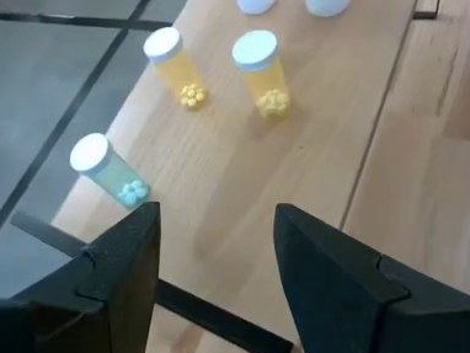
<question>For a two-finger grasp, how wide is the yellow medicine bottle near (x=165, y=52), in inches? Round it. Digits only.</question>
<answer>1</answer>
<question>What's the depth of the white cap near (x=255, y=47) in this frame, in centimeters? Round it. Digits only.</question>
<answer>23</answer>
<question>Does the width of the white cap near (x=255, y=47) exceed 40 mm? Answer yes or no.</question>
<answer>No</answer>
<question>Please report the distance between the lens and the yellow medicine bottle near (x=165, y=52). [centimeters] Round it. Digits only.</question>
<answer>26</answer>
